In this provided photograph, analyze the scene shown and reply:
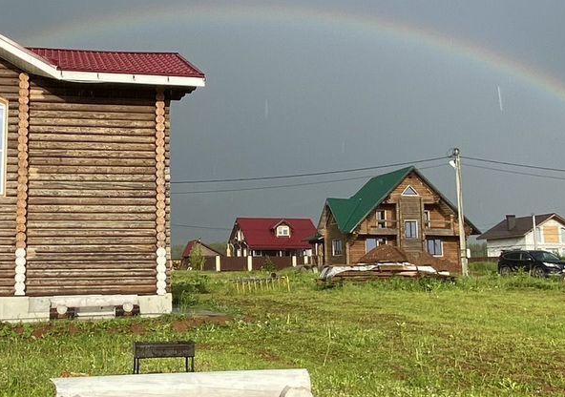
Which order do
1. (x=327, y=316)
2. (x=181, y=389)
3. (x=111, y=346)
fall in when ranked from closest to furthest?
1. (x=181, y=389)
2. (x=111, y=346)
3. (x=327, y=316)

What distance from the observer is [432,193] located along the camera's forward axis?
195 ft

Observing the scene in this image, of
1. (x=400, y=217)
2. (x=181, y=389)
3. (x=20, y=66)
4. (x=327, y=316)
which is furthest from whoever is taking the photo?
(x=400, y=217)

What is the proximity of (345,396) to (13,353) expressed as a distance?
254 inches

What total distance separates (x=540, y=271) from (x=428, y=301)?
70.1ft

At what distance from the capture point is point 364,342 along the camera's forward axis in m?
14.0

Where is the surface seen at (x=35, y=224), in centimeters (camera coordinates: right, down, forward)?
(-641, 71, 1648)

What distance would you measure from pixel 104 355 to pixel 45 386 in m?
2.65

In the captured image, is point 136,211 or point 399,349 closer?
point 399,349

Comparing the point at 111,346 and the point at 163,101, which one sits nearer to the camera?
the point at 111,346

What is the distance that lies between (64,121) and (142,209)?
10.4 feet

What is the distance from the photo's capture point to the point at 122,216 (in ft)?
57.0

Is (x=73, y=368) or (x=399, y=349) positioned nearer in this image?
(x=73, y=368)

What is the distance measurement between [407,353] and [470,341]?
2.50 metres

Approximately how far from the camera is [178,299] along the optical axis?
73.7 ft

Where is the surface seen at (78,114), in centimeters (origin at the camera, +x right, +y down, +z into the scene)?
(-547, -223, 1706)

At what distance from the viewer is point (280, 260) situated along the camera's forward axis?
8041 centimetres

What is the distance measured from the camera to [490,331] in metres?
16.4

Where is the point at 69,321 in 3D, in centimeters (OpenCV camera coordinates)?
(-531, 307, 1605)

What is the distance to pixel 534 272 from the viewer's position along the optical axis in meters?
44.1

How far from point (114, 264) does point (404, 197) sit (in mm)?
44043

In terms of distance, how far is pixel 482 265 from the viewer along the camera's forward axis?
196ft

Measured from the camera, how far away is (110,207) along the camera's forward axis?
17.2 metres
